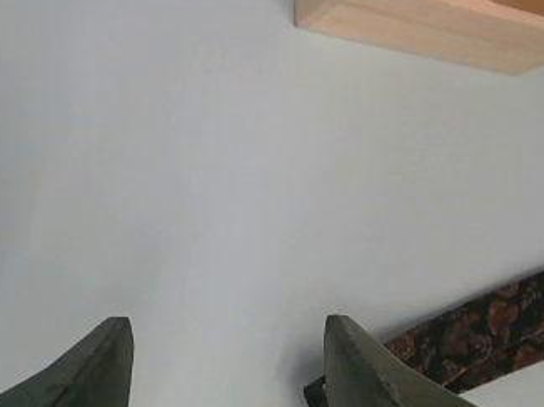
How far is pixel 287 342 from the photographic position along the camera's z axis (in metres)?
0.307

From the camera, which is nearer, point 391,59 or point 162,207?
point 162,207

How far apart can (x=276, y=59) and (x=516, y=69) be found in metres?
0.159

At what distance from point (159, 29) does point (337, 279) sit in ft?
0.484

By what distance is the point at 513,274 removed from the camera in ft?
1.250

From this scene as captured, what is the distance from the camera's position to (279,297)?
1.014 ft

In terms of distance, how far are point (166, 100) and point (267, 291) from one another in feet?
0.329

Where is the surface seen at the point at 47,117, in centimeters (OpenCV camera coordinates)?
(-9.5, -3.7, 27.2)

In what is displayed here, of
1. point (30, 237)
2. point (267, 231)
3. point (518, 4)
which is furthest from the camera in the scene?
point (518, 4)

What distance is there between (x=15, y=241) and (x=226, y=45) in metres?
0.137

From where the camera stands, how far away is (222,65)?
0.315m

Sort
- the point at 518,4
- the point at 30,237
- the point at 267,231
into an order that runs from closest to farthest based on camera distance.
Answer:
the point at 30,237 < the point at 267,231 < the point at 518,4

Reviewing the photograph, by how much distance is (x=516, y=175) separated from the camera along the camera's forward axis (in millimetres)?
394

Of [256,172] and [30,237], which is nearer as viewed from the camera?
[30,237]

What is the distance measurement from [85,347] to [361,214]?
237 millimetres

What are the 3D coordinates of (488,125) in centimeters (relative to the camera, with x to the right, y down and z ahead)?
(12.6, -4.6, 39.0)

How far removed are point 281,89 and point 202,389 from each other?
0.151 m

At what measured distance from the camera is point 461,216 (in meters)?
0.369

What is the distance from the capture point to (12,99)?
266mm

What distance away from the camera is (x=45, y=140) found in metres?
0.270

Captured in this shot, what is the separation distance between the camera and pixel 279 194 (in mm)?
318

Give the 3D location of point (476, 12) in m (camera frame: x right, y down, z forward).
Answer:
(0.098, -0.093, 0.326)
